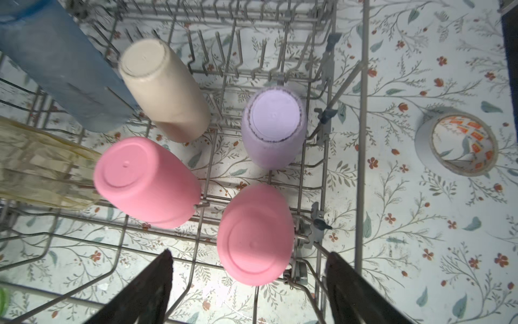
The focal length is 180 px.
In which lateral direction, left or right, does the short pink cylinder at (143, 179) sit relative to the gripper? left
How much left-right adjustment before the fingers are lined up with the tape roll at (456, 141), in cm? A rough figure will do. right 33 centimetres
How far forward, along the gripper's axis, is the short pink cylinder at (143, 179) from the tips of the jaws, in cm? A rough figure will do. 7 centimetres
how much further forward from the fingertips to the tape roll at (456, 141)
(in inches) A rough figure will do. 8 inches
